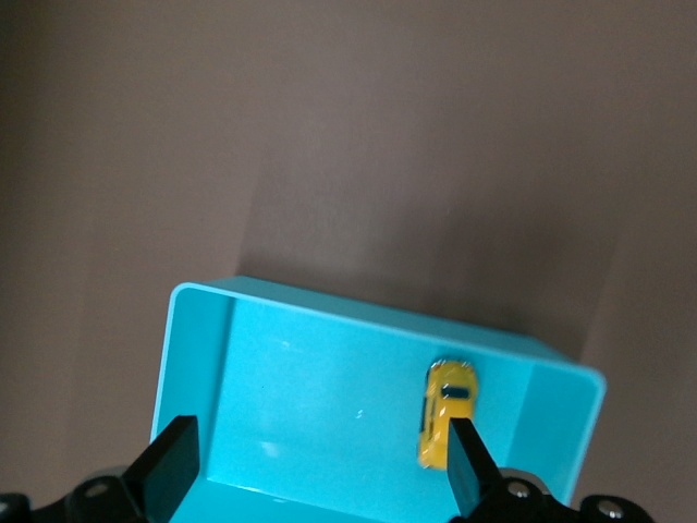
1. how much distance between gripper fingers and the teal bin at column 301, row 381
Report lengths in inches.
roughly 10.3 in
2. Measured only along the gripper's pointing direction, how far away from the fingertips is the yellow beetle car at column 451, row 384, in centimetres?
roughly 20.8 cm
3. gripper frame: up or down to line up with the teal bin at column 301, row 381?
down
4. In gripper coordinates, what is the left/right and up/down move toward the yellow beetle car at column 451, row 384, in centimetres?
9.9 cm to the right, then 6.2 cm down
